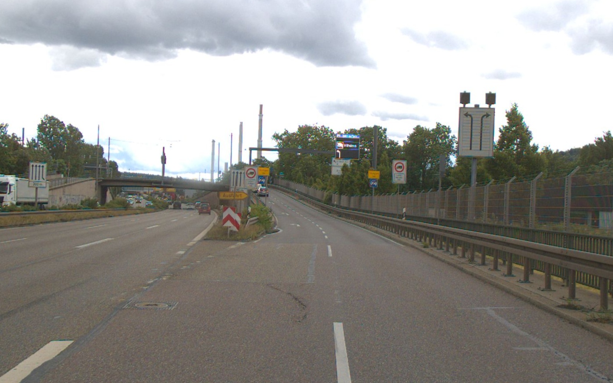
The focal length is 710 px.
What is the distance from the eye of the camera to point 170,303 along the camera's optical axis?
411 inches

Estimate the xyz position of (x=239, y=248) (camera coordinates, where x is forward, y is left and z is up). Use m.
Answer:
(24.08, 2.28, -1.86)

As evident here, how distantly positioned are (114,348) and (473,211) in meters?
18.9

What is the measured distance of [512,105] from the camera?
91.1 ft

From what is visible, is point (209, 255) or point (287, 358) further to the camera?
point (209, 255)

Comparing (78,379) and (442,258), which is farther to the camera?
(442,258)

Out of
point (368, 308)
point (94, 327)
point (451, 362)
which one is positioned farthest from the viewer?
point (368, 308)

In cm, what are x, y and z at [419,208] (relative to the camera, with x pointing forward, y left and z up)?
(3738, -594, -88)

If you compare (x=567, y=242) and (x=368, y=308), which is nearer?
(x=368, y=308)

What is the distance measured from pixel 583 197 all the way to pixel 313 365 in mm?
9247

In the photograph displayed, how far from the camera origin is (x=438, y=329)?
885cm

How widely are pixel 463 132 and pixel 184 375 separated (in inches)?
811

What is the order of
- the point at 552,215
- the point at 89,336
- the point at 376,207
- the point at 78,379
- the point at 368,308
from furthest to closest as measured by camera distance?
the point at 376,207 > the point at 552,215 > the point at 368,308 > the point at 89,336 > the point at 78,379

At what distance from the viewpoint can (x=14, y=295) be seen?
11394 mm

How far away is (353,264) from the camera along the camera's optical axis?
18789 mm

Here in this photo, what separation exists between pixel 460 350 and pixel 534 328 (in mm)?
1941

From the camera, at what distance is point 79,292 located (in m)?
11.9

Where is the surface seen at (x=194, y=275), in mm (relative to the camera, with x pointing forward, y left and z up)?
(14881, 2349, -1682)

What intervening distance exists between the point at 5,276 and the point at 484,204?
1443 centimetres

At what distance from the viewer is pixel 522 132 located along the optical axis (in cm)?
2699

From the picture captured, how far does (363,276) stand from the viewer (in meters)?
15.5

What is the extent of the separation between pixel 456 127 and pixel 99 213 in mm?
49464

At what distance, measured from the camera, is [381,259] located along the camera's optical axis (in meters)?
20.5
